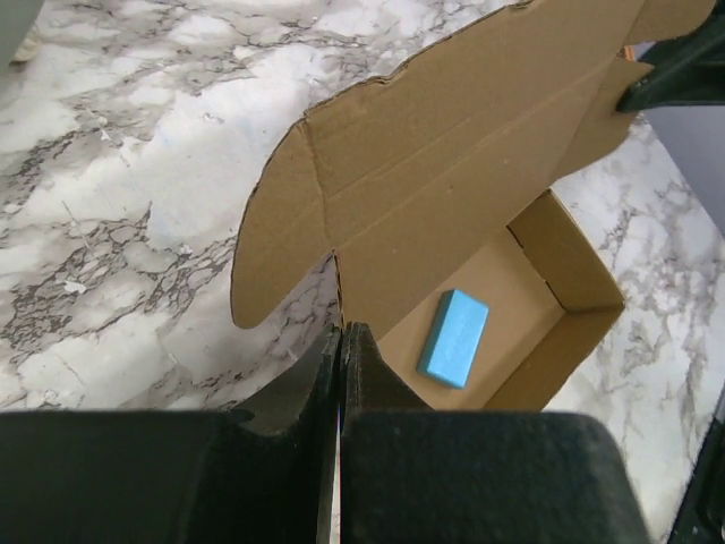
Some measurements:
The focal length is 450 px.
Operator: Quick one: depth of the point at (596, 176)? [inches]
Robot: 18.5 in
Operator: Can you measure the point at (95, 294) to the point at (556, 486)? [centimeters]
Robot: 23.6 cm
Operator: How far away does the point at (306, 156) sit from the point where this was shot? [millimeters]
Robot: 112 mm
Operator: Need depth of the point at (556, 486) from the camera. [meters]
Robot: 0.030 m
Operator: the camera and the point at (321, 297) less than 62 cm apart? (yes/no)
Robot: yes
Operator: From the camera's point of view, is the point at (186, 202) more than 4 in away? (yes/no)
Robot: yes
